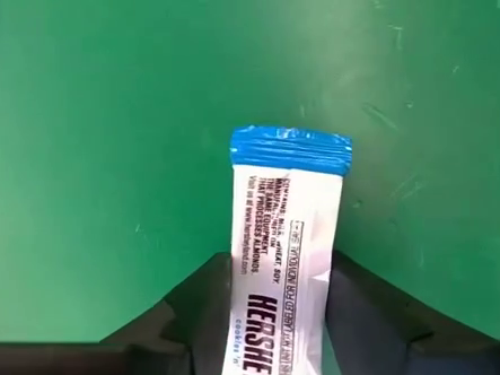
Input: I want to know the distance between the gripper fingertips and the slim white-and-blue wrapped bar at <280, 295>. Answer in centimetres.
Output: 1.4 centimetres
